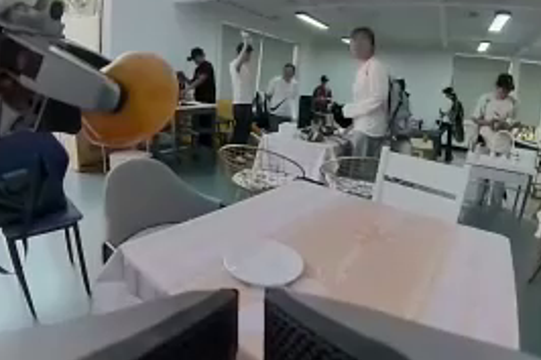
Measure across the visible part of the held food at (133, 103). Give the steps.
Real size ≈ 8.0 cm
Edges: (115, 149), (154, 53)
Size in the image = √((154 - 115)² + (149 - 53)²) = 104 px
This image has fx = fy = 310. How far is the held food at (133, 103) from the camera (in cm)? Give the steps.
Depth = focal length · real size / size in the image = 310 · 8.0 / 104 = 23.8 cm
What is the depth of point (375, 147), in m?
2.115
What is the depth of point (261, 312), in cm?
43.9
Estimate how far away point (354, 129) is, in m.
2.190
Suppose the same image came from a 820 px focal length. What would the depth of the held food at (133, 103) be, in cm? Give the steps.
Depth = focal length · real size / size in the image = 820 · 8.0 / 104 = 63.1 cm
